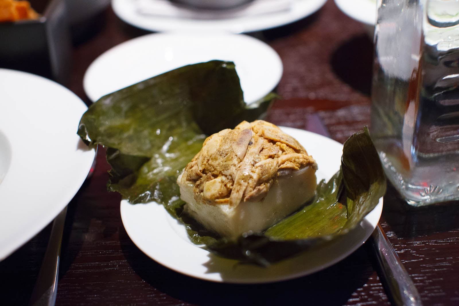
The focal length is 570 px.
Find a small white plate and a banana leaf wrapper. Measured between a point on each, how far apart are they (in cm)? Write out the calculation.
Small white plate: at (227, 270), depth ≈ 32.3 cm
Banana leaf wrapper: at (181, 131), depth ≈ 44.1 cm
Gap in the image plane ≈ 9.0 cm
Depth gap = 44.1 − 32.3 = 11.8 cm
Distance = √(gap in the image plane² + depth gap²) = √(9.0² + 11.8²) = 14.8 cm
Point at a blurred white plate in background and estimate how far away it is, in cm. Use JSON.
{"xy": [183, 53], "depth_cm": 58.1}
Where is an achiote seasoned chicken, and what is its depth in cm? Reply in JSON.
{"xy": [247, 179], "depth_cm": 33.8}
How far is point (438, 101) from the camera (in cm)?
35.0
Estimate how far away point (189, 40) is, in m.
0.598
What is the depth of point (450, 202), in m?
0.379
